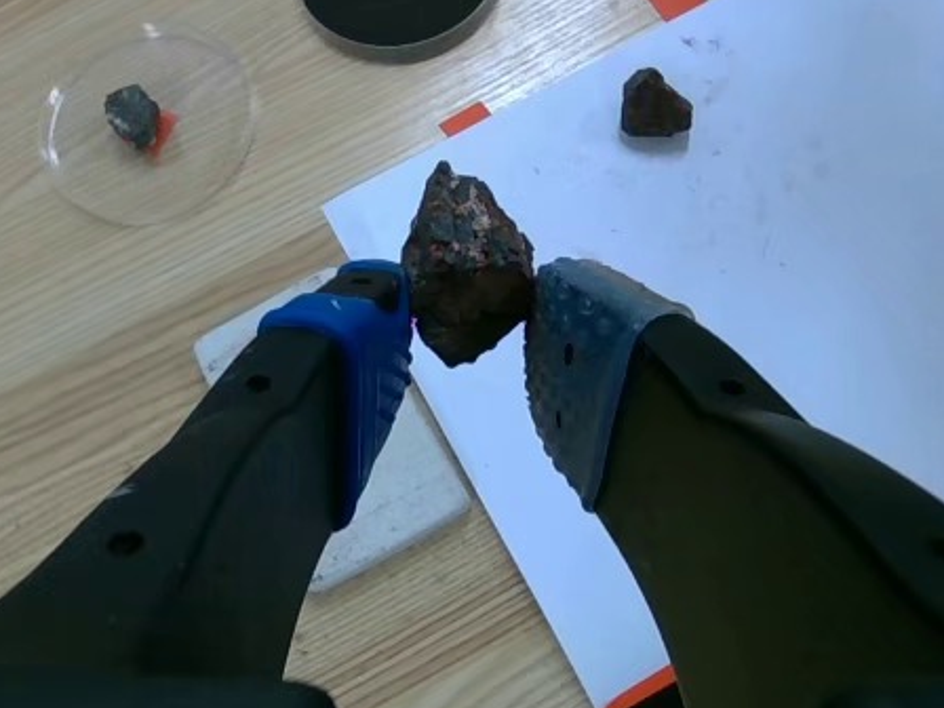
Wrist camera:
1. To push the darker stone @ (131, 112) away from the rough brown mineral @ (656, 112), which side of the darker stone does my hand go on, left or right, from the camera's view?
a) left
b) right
b)
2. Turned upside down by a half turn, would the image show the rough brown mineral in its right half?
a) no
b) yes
a)
